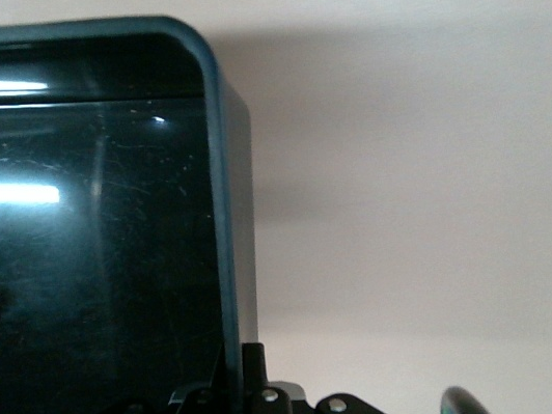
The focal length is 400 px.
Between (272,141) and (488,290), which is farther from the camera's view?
(488,290)

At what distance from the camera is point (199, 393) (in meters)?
0.12

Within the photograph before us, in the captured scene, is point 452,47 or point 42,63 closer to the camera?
point 42,63

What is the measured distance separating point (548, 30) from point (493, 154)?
8.2 centimetres

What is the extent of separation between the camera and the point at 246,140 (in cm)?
15.4

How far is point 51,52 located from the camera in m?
0.10

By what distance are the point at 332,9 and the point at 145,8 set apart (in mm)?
126

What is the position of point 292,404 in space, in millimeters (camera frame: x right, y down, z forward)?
(5, 61, 122)

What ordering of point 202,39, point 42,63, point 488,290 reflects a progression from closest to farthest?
1. point 202,39
2. point 42,63
3. point 488,290

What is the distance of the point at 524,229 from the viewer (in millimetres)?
312

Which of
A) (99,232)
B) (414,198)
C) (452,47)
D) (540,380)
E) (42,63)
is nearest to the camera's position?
(42,63)

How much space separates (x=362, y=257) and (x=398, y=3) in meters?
0.19

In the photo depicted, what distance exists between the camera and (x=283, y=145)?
30.3 centimetres

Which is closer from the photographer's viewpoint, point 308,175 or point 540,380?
point 308,175

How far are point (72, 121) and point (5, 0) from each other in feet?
0.54

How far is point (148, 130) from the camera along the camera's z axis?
0.19 metres

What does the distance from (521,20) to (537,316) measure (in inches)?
9.45

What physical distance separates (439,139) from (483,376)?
23.8cm

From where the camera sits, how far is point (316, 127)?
29.5 cm

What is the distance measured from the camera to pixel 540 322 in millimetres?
344

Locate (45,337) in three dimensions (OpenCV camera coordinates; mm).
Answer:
(-129, 73, 219)

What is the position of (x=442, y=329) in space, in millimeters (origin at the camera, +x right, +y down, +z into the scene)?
(149, 110, 358)

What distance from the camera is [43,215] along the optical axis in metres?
0.20
